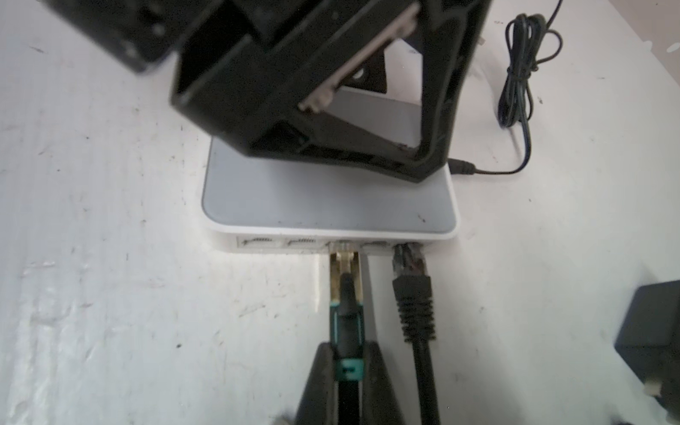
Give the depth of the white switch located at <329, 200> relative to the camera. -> 10.9 cm
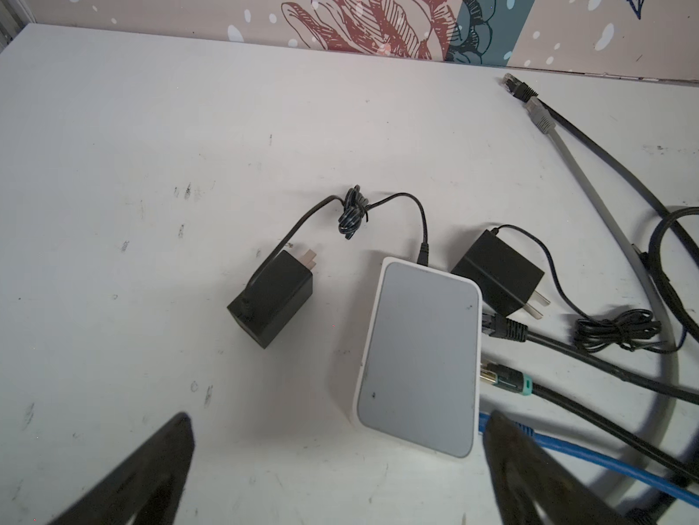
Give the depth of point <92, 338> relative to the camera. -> 18.2 cm
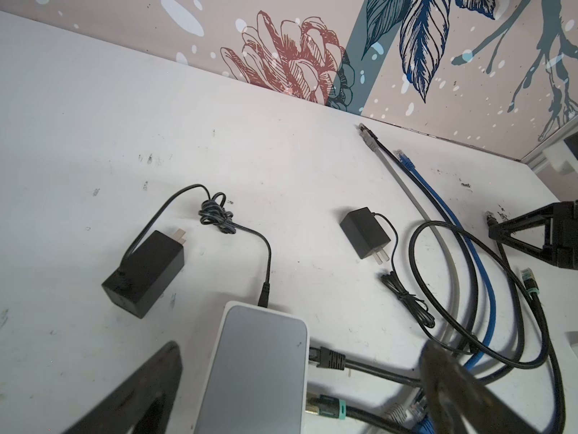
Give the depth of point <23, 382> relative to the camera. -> 15.4 cm
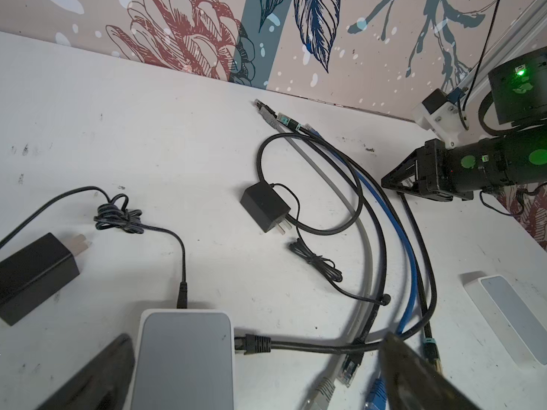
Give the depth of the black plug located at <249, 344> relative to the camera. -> 20.4 cm
